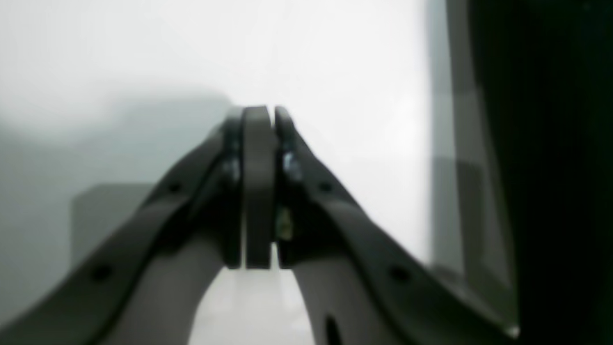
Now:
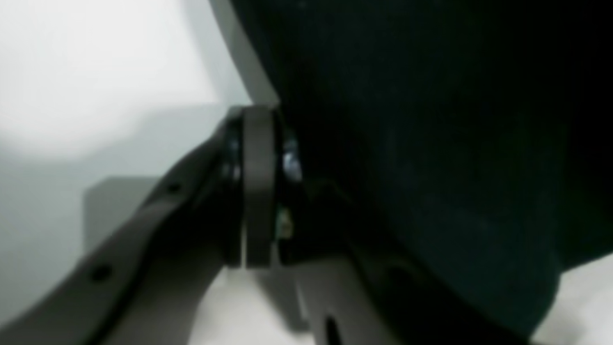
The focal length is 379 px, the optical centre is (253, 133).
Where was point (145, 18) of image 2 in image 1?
[357, 37]
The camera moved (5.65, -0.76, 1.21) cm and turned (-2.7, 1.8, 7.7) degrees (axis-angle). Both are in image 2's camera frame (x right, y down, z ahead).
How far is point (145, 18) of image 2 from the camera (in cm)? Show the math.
Match in image 1: (357, 37)
Lens distortion: small
Without the rotation = (357, 37) rotated by (2.7, -1.8, -7.7) degrees = (331, 6)
Disparity in x = 331 - 145 = 186 px
Pixels from centre = 331 - 253 = 78 px
Depth = (focal length * move right - pixels from centre * move ahead) / disparity = (379 * 5.65 - 78 * 1.21) / 186 = (2141.35 - 94.38) / 186 = 2046.97 / 186 = 11.0 cm
